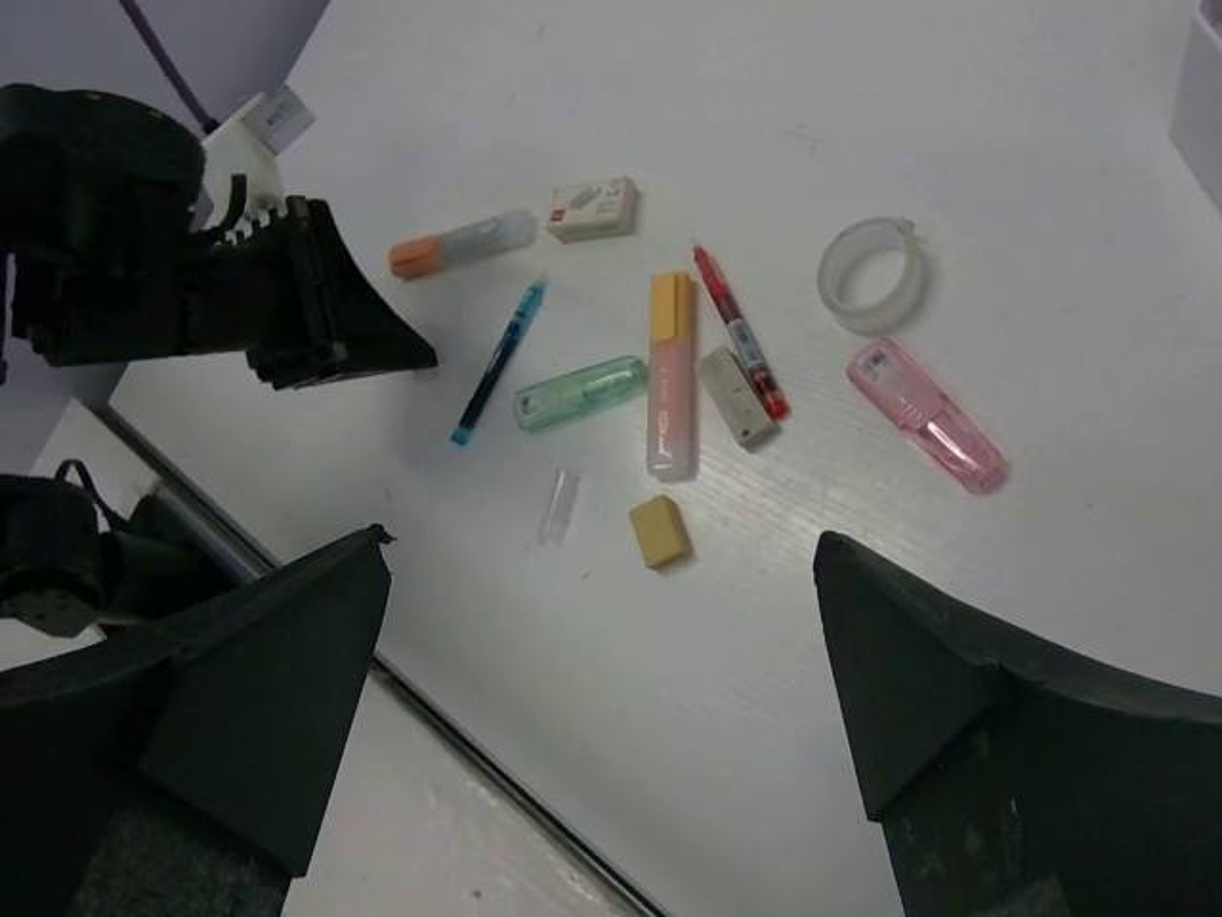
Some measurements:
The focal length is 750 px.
To fit around the pink marker at pixel 888,377, the fingers should spread 2.4 cm.
Taking its longest dimension, the pink marker at pixel 888,377 measures about 8.6 cm.
The straight-line distance between the thin blue pen at pixel 531,297 and the pink marker at pixel 888,377 is 23.3 cm.
The image puts the pink marker at pixel 888,377 at a depth of 34.7 cm.
